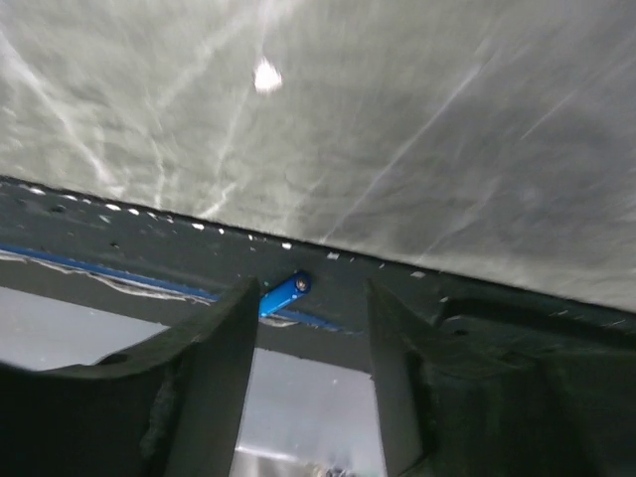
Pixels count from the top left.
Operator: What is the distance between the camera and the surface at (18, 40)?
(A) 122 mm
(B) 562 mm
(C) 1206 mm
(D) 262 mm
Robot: A
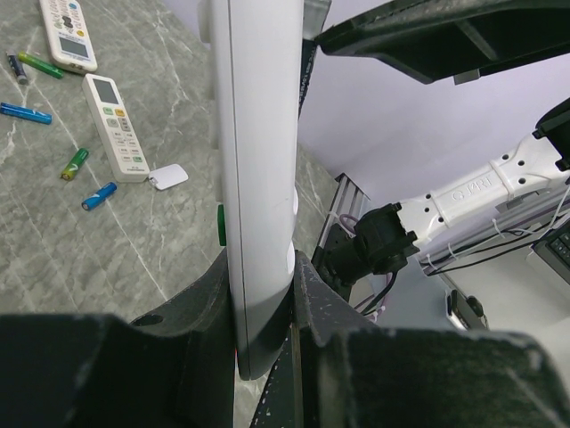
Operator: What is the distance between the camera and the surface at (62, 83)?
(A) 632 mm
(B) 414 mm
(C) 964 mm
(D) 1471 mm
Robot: B
